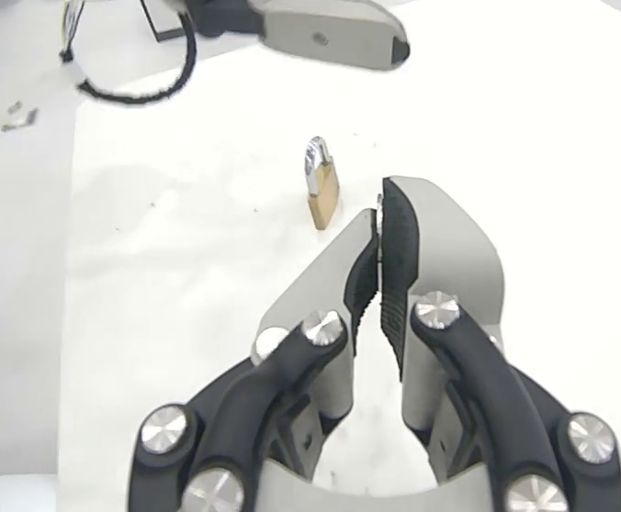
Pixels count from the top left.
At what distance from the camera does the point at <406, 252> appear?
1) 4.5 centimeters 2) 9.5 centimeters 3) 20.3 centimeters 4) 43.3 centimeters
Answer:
2
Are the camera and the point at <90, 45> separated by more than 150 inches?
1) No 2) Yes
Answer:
1
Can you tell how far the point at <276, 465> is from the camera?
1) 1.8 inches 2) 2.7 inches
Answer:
2
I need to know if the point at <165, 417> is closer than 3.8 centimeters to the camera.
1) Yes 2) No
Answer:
2
